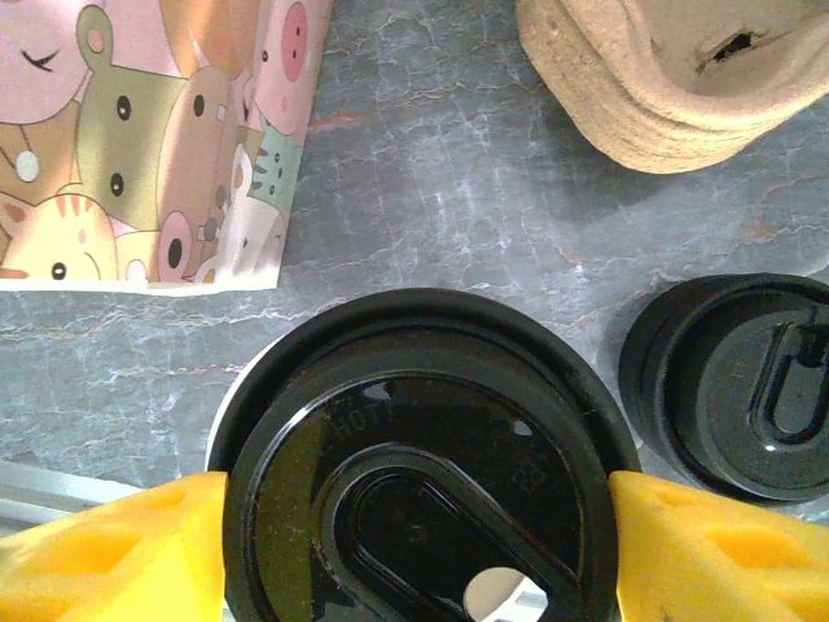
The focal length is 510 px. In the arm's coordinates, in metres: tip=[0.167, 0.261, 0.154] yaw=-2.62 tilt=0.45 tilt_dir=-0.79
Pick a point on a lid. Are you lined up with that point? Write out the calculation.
Lid: pixel (424, 452)
Going straight down, the gripper lands at: (421, 497)
Gap right in the image ≈ 0.002 m
Gap up in the image ≈ 0.011 m
Image right, in the arm's axes = (cos(yaw), sin(yaw)) = (cos(-2.62), sin(-2.62)) = (-0.867, -0.498)
Image up, in the arm's axes = (-sin(yaw), cos(yaw)) = (0.498, -0.867)
Move = gap right · image right + gap up · image up = 0.002 · (-0.867, -0.498) + 0.011 · (0.498, -0.867) = (0.004, -0.011) m
Target = tip + move = (0.167, 0.261) + (0.004, -0.011) = (0.171, 0.250) m
Distance to move = √(0.004² + (-0.011)²) = 0.012 m
Lined up (within 0.02 m)? 0.012 < 0.02, so yes
